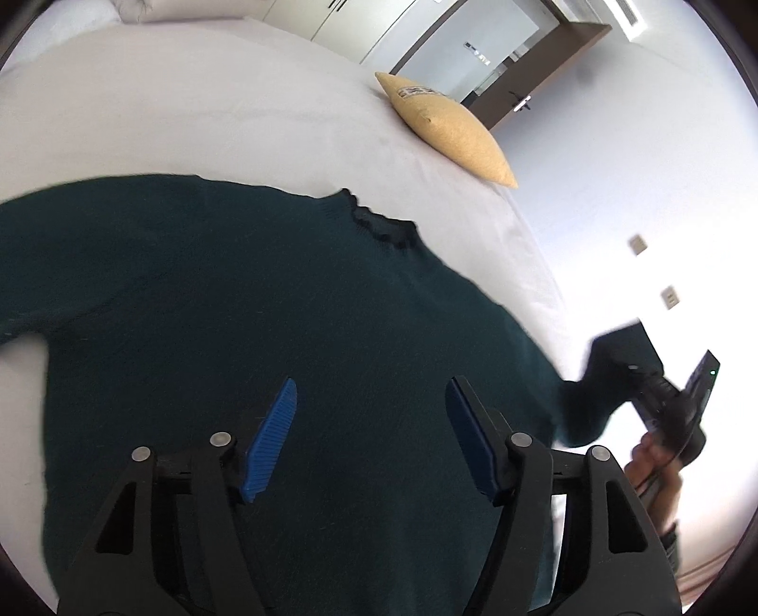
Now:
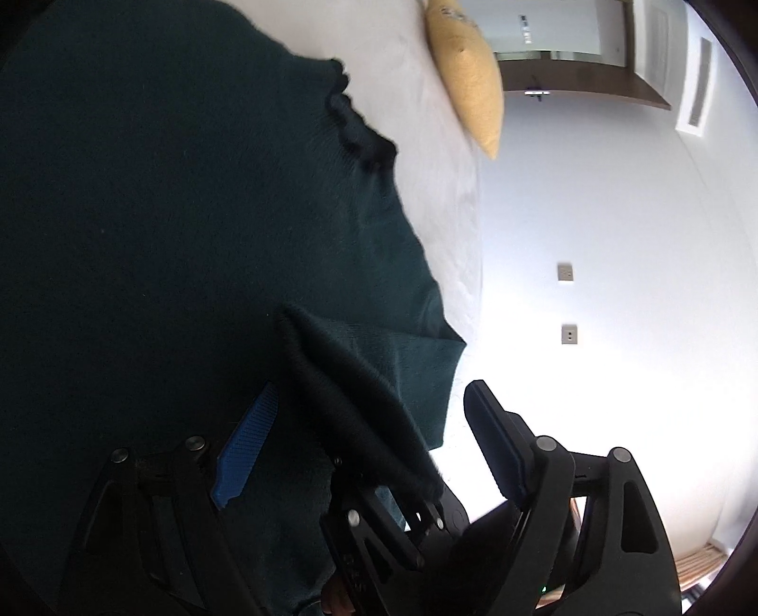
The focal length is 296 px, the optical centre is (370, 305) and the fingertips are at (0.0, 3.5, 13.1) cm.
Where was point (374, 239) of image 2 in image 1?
[430, 289]
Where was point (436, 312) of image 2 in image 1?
[514, 329]
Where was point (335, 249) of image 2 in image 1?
[401, 302]
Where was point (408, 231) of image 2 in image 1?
[455, 275]
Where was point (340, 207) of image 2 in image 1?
[392, 276]
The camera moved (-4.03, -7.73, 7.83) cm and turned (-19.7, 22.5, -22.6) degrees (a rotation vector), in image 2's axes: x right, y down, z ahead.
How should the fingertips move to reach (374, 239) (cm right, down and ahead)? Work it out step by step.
In image 1: (430, 289)
Lens distortion: small
With the camera's turn undone = (430, 289) rotated by (19.7, -22.5, 22.6) degrees = (337, 186)
Disparity in y = 186 − 239 = -53 px
Pixels from centre = 186 − 305 = -119 px
Depth = (focal length × move down − pixels from centre × move ahead) ÷ disparity = (296 × (-7.73) − (-119) × 7.83) ÷ (-53) = (-2288.08 − (-931.77)) ÷ (-53) = -1356.31 ÷ (-53) = 25.6 cm
Right of the camera ≈ 0.4 cm
Down from the camera ≈ -5.9 cm
From the fingertips = (right, down, depth) − fingertips = (0.4, -5.9, 25.6) − (0.0, 3.5, 13.1) = (0.4, -9.4, 12.5) cm
Between the fingers? no
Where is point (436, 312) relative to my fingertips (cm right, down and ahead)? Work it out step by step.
In image 1: (514, 329)
Lens distortion: too large to triangulate
Estimated depth ≈ 38.3 cm
Right of the camera = (x − centre x) × depth ÷ focal length = (436 − 370) × 38.3 ÷ 296 = 8.5 cm
Down from the camera = (y − centre y) × depth ÷ focal length = (312 − 305) × 38.3 ÷ 296 = 0.9 cm
From the fingertips = (right, down, depth) − fingertips = (8.5, 0.9, 38.3) − (0.0, 3.5, 13.1) = (8.5, -2.6, 25.2) cm
Between the fingers? no
